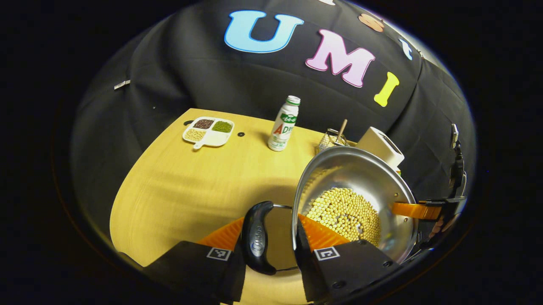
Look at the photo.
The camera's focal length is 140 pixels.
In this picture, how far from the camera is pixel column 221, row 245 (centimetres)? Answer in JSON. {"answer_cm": 7.6}
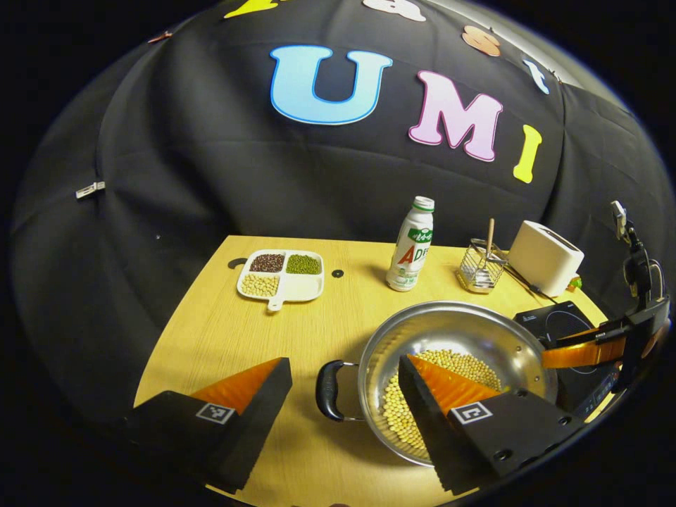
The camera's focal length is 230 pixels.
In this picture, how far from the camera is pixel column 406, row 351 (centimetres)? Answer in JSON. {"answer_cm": 27.3}
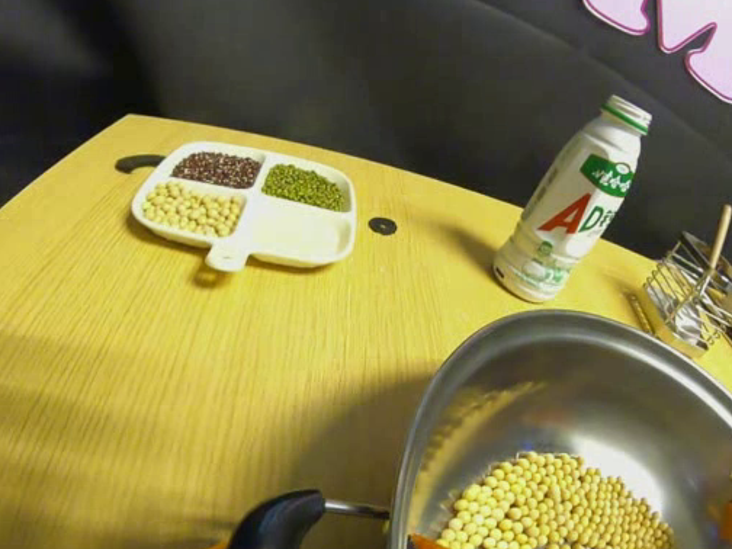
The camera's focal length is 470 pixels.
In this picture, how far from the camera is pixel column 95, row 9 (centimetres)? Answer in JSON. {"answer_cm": 37.8}
